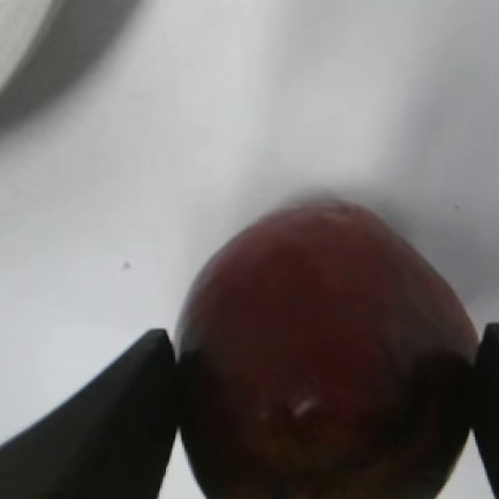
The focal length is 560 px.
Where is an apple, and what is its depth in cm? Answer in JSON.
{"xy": [327, 346], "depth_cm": 9.9}
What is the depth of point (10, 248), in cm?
17.4
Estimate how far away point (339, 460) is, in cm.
9.6
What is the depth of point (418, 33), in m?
0.138
